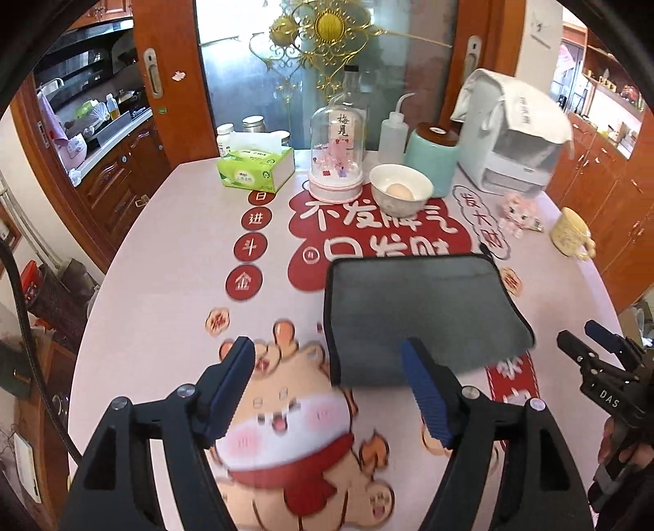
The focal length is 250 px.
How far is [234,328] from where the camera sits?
1.006 feet

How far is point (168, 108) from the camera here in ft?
1.522

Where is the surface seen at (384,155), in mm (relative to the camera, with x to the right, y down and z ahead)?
(138, -281, 525)

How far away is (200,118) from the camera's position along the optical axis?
1.623 feet

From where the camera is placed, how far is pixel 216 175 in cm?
52.2

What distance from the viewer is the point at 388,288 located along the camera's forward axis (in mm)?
329

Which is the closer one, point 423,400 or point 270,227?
point 423,400

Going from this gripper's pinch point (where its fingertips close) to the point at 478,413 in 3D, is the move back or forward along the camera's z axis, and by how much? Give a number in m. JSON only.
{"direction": "back", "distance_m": 0.071}

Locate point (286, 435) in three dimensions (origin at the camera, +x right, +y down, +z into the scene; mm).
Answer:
(-43, 172, 233)

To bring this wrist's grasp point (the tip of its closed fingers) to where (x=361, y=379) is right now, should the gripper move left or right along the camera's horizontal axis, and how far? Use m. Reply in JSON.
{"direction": "right", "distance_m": 0.038}

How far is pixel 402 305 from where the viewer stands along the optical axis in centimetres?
31.3

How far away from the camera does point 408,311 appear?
0.308 m

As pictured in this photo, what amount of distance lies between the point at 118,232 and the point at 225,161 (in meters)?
1.136

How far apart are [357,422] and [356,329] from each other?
0.356 ft

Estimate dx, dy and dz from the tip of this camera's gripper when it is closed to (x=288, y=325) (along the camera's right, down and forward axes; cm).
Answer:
(-4.6, 2.6, 18.1)

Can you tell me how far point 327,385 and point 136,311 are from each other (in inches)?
12.34

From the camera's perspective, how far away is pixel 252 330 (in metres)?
0.306

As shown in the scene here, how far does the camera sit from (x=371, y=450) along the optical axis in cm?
22.2

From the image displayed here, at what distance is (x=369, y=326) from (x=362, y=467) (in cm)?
16.6

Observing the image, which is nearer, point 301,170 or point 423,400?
point 423,400

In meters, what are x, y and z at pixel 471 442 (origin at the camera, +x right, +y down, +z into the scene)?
(0.040, 0.046, 0.050)

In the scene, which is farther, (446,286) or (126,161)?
(126,161)

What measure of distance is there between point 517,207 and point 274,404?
54.1cm

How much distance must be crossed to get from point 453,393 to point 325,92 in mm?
635

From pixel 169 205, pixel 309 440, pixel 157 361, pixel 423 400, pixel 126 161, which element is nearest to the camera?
pixel 423 400

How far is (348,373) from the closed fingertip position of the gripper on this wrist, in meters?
0.135

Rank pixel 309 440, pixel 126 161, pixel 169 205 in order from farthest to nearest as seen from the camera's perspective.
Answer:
pixel 126 161 > pixel 169 205 > pixel 309 440
